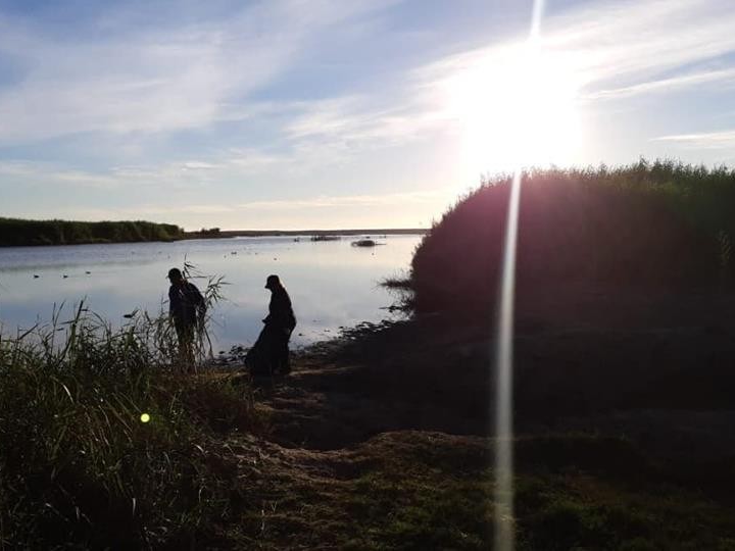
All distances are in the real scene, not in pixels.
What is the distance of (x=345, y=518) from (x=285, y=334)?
20.3 feet

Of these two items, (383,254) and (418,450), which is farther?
(383,254)

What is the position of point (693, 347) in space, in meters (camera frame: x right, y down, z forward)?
(5.37, 1.19, 11.91)

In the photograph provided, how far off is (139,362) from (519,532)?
3961 millimetres

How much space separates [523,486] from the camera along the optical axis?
6331 millimetres

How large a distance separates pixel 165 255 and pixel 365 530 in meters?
50.6

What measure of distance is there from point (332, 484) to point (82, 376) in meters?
2.41

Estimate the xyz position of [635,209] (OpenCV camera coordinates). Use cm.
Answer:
(890, -219, 2394)

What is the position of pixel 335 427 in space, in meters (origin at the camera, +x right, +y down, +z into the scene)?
(-0.40, 1.88, 8.74)

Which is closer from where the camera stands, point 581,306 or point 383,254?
point 581,306

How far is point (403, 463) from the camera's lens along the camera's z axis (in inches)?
277

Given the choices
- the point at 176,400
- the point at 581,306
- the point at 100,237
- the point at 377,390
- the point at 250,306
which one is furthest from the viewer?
the point at 100,237

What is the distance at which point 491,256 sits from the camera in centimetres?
2734

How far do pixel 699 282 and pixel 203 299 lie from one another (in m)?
16.7

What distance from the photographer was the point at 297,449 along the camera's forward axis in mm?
7572

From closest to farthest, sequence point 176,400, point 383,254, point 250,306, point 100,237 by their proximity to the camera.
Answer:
point 176,400, point 250,306, point 383,254, point 100,237

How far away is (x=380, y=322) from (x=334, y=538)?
53.4 ft

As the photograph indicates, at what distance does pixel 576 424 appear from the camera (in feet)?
30.2

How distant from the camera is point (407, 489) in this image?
6.28m

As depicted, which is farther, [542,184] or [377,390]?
[542,184]

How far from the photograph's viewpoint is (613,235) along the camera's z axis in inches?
935

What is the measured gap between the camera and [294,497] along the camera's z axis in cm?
601

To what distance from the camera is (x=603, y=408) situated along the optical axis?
33.9 ft
